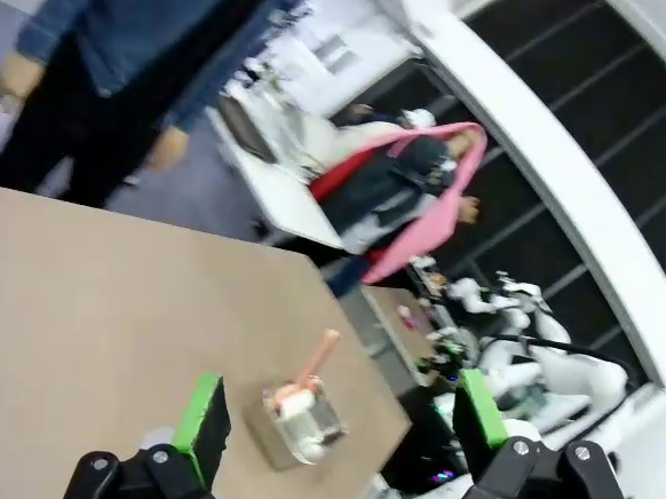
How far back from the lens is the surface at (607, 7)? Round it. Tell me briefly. 12 feet.
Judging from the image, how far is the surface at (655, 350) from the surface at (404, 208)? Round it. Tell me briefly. Straight line: 12 feet.
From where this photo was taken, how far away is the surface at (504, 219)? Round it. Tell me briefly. About 14 feet.
